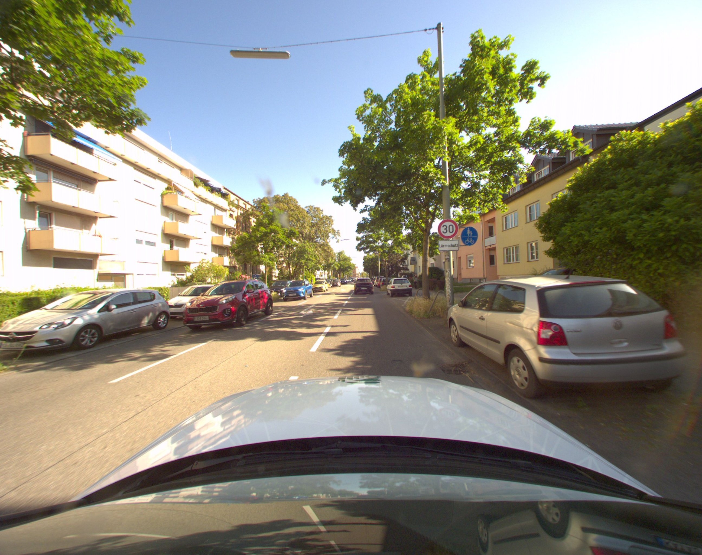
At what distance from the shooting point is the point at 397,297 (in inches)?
748

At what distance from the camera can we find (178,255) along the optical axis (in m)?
25.6

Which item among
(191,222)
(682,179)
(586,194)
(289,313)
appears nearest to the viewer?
(682,179)

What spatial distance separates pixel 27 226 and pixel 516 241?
33939 mm

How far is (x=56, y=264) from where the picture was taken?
1683 centimetres

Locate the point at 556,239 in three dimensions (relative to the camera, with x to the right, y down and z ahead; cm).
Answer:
(519, -93, 680)

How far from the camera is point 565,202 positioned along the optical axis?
330 inches

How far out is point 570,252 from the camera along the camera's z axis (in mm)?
8133

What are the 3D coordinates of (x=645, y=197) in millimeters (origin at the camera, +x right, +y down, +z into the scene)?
(6517, -1744, 5908)

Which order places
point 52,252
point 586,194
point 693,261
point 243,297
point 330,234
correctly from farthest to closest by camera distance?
point 330,234 → point 52,252 → point 243,297 → point 586,194 → point 693,261

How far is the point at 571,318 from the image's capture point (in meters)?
2.96

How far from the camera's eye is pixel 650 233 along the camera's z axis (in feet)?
16.0

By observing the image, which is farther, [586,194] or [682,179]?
[586,194]

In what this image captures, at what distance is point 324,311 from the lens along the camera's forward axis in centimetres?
1173

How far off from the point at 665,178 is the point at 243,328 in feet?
36.5

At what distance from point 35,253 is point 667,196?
27.4 metres

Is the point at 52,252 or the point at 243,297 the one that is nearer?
the point at 243,297

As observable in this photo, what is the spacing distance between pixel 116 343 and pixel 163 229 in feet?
74.9

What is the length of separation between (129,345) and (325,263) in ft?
152

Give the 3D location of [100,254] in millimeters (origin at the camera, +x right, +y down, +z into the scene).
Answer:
(-18678, -1568, 19221)

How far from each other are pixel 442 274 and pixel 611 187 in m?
38.9

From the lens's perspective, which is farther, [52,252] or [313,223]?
[313,223]

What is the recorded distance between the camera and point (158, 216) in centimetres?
2520
